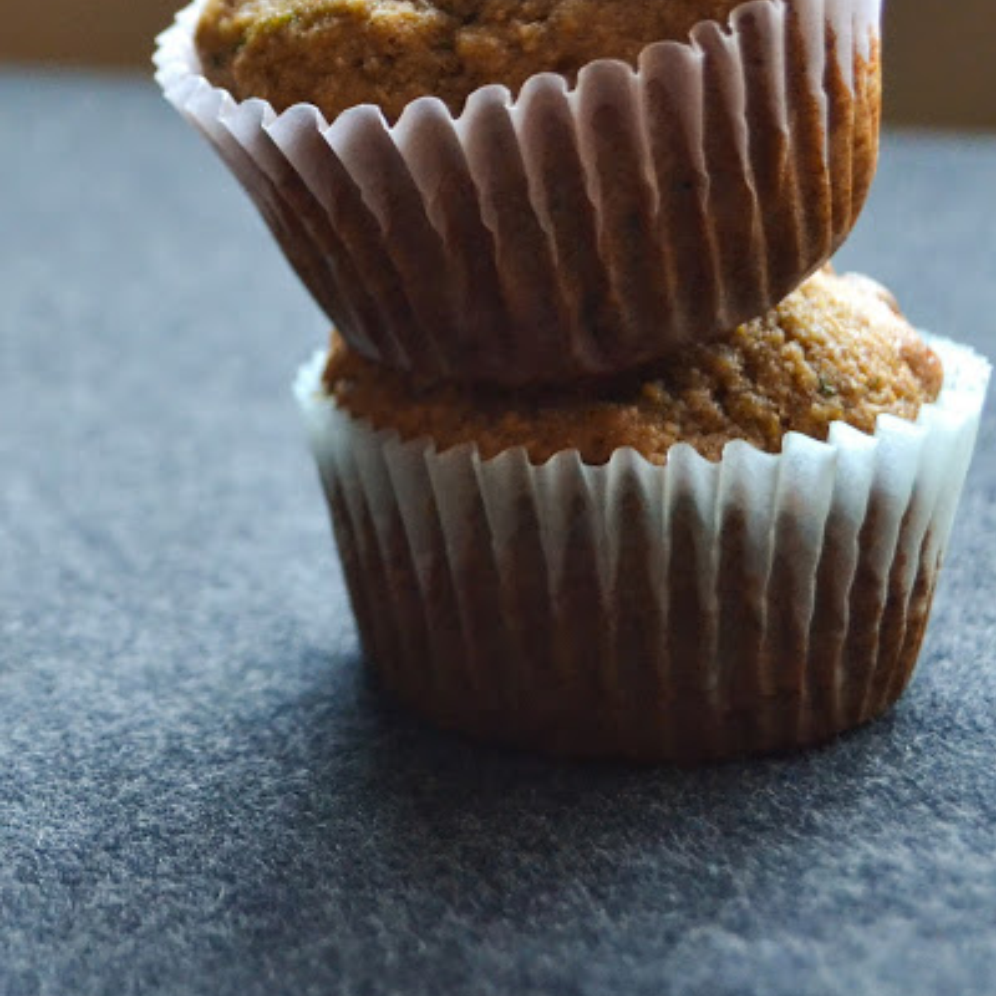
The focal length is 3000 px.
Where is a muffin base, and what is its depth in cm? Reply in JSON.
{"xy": [651, 578], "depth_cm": 30.0}
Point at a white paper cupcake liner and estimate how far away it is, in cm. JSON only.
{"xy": [578, 183], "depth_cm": 28.8}
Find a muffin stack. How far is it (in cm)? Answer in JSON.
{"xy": [591, 252], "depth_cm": 29.2}
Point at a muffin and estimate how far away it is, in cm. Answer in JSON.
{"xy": [551, 63], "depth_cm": 28.4}
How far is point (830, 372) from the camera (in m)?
0.307
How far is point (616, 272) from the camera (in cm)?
29.3
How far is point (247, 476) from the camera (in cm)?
39.6
